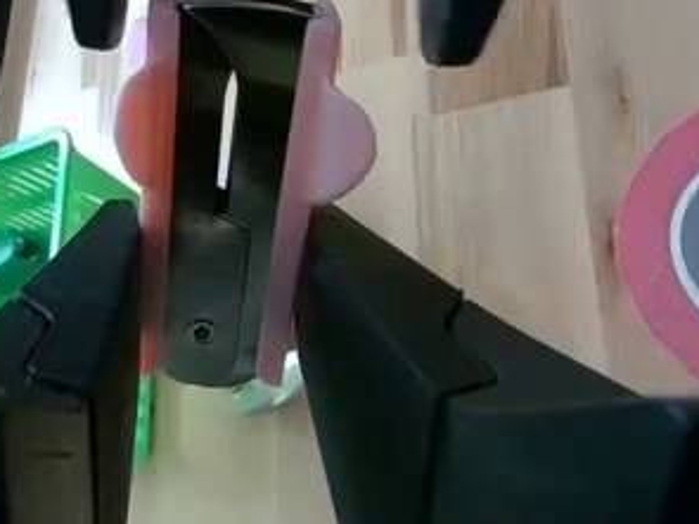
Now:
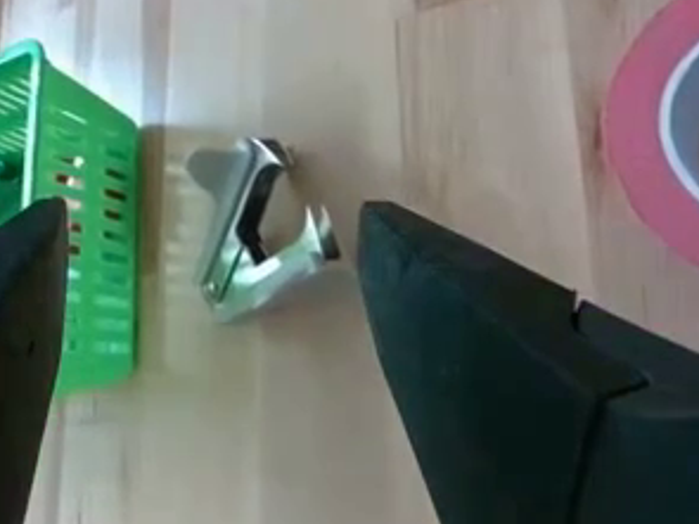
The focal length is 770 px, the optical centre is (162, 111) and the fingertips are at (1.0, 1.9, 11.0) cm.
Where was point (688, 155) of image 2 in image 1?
out of view
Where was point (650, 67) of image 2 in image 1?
[661, 184]
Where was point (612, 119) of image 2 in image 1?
[625, 230]
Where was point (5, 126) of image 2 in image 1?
[26, 205]
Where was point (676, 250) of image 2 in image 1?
[685, 364]
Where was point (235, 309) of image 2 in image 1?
[254, 400]
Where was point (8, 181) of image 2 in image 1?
[27, 258]
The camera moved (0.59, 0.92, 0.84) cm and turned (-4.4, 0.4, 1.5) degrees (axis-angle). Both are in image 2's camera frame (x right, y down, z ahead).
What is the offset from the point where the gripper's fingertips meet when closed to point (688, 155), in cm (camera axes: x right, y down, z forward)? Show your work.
Match in image 1: out of view, so can't triangulate
Estimated depth ≈ 14.4 cm
Right of the camera ≈ 10.0 cm
Down from the camera ≈ 0.8 cm
Offset = (right, down, depth) - fingertips = (10.0, 0.8, 14.4) - (1.0, 1.9, 11.0) = (9.0, -1.1, 3.4) cm
Would closing now pinch that exact spot? no
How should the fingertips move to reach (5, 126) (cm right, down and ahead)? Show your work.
Match in image 1: (26, 205)
Lens distortion: small
Corrected for the turn = (26, 205) rotated by (4.4, -0.4, -1.5) degrees = (23, 149)
Disparity in y = 149 - 126 = 23 px
Pixels from centre = 149 - 111 = 38 px
Depth = (focal length × move down - pixels from centre × move ahead) / disparity = (770 × 0.92 - 38 × 0.84) / 23 = (708.4 - 31.92) / 23 = 676.48 / 23 = 29.4 cm
Right of the camera = (x - centre x) × depth / focal length = (5 - 162) × 29.4 / 770 = -6.0 cm
Down from the camera = (y - centre y) × depth / focal length = (126 - 111) × 29.4 / 770 = 0.6 cm
Offset = (right, down, depth) - fingertips = (-6.0, 0.6, 29.4) - (1.0, 1.9, 11.0) = (-7.0, -1.3, 18.4) cm
Would closing now pinch that exact spot? no
